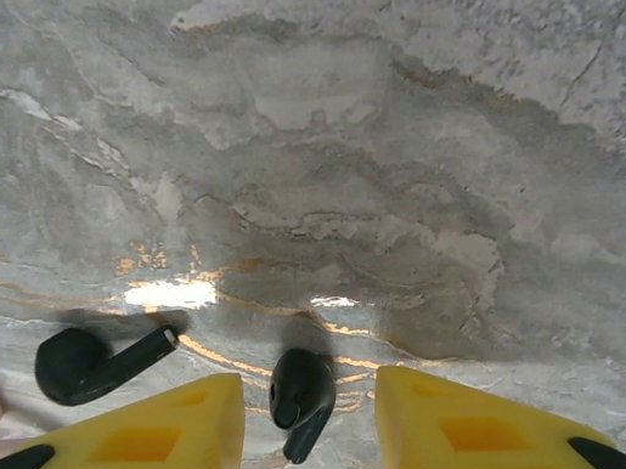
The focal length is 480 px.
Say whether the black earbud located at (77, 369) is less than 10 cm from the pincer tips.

yes

